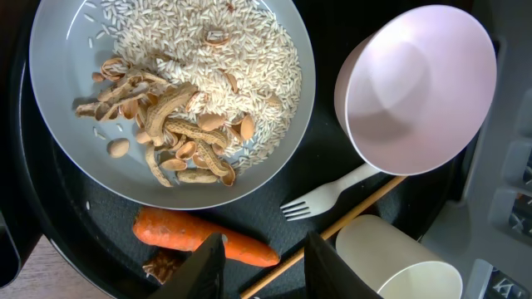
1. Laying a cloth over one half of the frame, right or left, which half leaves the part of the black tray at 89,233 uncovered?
right
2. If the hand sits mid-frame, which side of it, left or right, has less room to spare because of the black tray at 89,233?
left
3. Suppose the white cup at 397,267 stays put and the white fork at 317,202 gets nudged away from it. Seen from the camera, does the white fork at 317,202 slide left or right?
left
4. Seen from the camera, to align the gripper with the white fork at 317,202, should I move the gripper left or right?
right
